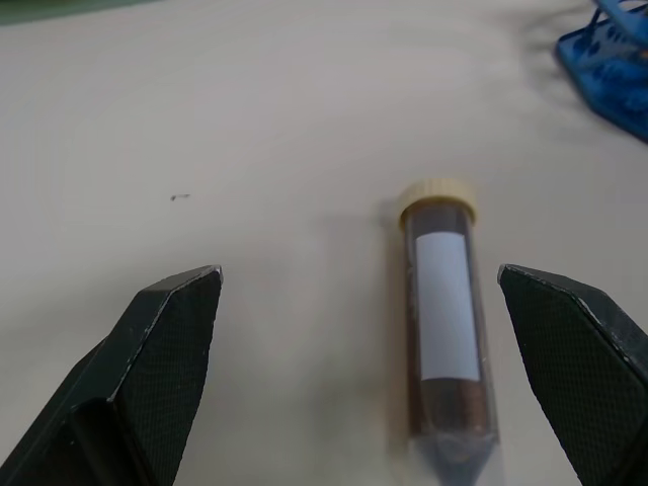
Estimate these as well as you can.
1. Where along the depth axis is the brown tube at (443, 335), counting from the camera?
13.2 centimetres
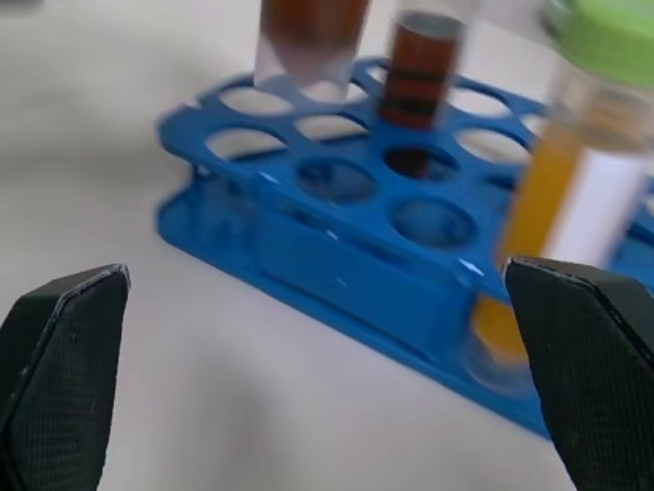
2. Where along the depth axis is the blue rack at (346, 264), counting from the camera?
20.0 centimetres
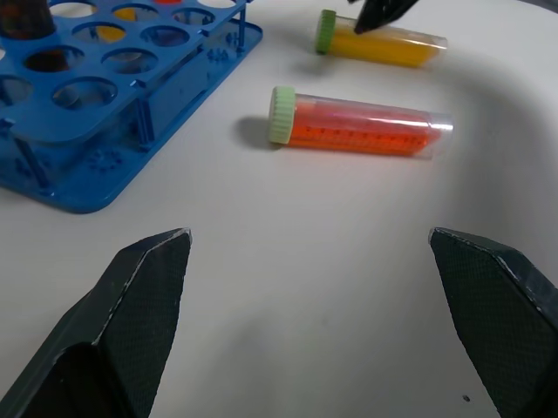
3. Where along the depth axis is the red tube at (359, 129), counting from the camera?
21.3 centimetres
